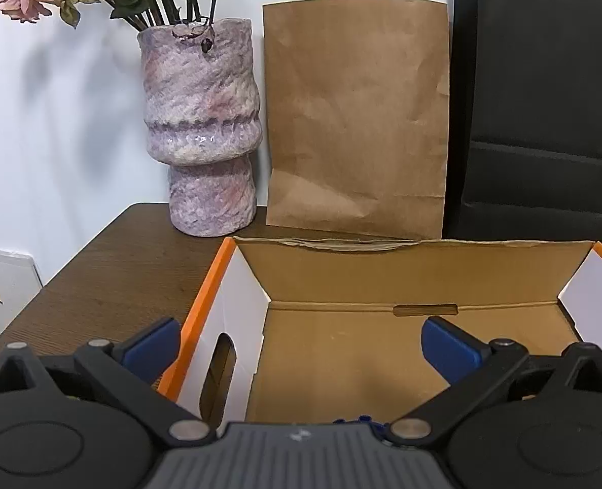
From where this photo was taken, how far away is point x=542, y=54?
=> Approximately 28.0cm.
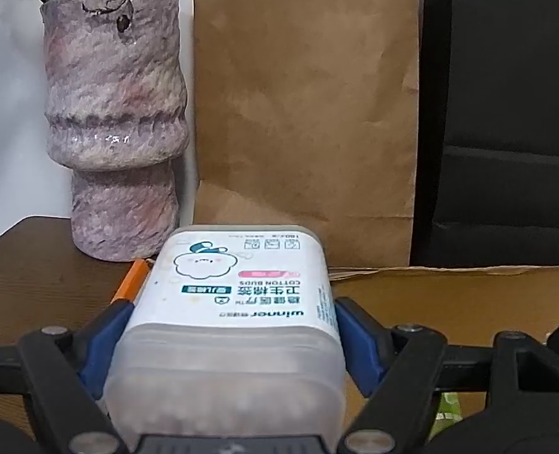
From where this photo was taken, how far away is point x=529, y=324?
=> Approximately 31.1cm.
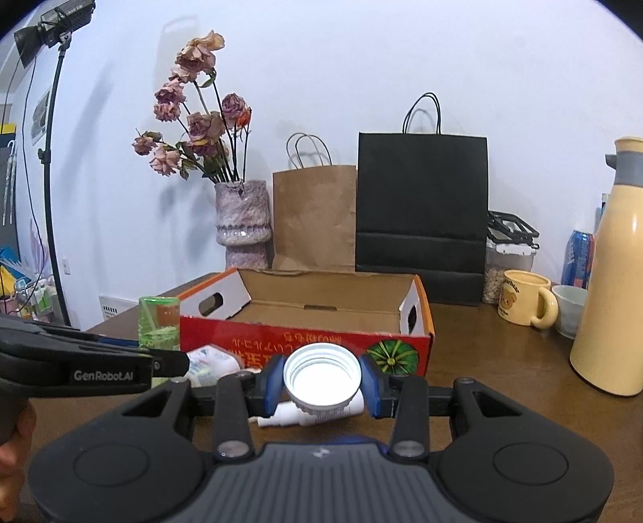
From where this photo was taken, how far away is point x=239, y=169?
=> Approximately 72.8cm.
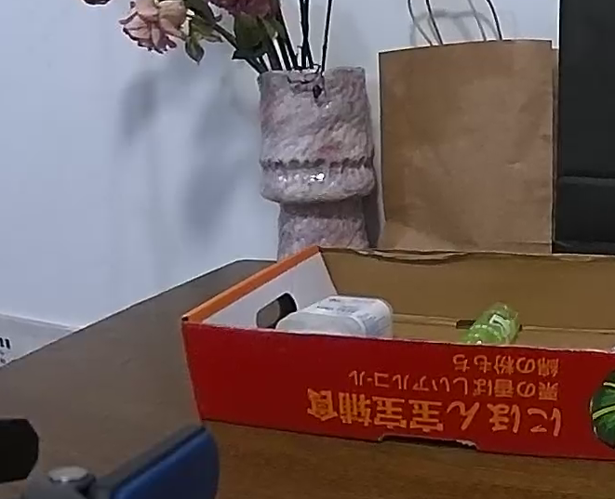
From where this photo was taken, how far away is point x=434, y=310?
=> Approximately 62.2cm.
